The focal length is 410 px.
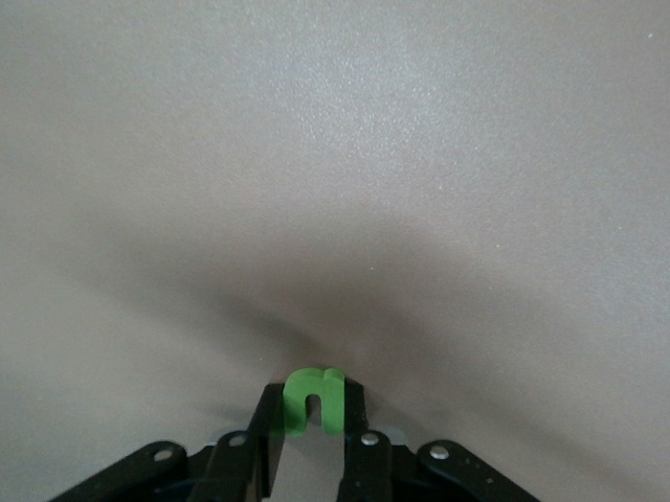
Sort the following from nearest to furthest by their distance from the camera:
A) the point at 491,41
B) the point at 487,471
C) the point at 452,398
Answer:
1. the point at 487,471
2. the point at 491,41
3. the point at 452,398

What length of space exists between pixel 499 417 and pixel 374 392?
50mm

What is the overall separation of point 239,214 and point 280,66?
0.053 metres

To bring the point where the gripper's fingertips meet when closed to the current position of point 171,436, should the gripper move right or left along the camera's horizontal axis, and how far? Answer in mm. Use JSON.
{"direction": "left", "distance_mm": 57}

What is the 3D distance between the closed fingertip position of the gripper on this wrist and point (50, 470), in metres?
0.110

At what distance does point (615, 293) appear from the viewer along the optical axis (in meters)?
0.148

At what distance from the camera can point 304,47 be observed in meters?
0.136

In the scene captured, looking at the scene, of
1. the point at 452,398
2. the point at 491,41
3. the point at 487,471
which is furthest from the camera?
the point at 452,398

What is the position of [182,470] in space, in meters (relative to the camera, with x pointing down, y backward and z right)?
(0.058, -0.109, -0.042)

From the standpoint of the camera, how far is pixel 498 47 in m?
0.135

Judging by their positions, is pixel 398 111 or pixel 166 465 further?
pixel 398 111

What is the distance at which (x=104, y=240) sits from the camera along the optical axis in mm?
149

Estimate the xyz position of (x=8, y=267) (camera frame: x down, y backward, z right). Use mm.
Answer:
(4, -151, -124)

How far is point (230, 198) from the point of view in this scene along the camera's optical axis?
14.5cm

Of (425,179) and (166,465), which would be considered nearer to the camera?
(166,465)

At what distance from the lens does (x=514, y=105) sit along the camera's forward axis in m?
0.138

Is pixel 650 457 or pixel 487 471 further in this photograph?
pixel 650 457

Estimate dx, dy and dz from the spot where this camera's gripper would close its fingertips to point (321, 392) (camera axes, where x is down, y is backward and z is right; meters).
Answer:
(-0.012, 0.015, 0.004)

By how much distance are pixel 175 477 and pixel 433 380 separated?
0.094 metres

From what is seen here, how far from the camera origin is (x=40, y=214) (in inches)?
5.82

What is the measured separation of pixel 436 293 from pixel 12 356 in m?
0.165

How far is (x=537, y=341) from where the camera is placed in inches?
5.98

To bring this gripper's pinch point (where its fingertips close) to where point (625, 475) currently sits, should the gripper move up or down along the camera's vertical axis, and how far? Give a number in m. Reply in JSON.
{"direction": "down", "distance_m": 0.025}

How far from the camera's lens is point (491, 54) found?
0.135 metres

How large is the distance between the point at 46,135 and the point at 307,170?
0.308ft

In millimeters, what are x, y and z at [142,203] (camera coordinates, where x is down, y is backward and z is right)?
(-19, -146, -71)
